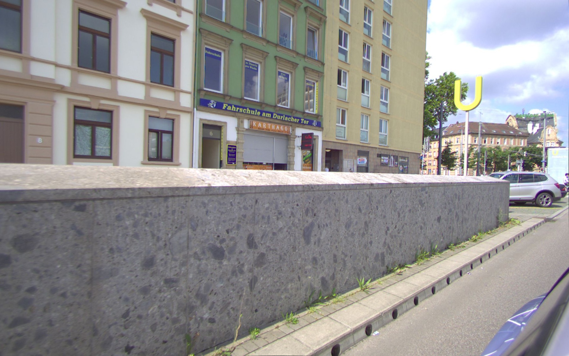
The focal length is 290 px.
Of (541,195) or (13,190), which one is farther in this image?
(541,195)

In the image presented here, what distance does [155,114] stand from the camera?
12.8 m

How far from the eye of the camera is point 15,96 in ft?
31.7

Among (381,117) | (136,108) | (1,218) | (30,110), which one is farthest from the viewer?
(381,117)

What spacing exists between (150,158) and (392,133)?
20.4 metres

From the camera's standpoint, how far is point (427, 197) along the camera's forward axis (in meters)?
4.89

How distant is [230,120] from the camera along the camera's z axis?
50.1ft

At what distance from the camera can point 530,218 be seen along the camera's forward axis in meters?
9.32

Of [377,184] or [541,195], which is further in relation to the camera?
[541,195]

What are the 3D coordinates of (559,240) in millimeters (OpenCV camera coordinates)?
(6409, 1464, 6775)

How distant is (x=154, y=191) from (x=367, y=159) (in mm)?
23142

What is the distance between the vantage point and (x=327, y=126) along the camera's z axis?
20.1 meters

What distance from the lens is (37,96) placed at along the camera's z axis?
1004cm

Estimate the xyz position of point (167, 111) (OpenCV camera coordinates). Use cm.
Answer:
(-504, -268, 1311)

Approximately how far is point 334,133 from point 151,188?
1937 centimetres

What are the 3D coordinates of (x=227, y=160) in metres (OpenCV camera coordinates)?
(-2.73, -0.69, 15.18)

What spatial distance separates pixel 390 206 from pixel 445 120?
4910 cm

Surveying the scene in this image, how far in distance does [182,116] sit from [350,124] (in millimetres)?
12705

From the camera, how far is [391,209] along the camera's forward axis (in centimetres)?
410

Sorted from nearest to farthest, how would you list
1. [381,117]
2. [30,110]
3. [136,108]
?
1. [30,110]
2. [136,108]
3. [381,117]

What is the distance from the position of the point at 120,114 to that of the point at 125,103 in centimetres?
45

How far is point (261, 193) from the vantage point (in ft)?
8.66

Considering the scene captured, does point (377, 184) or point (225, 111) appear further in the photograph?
point (225, 111)
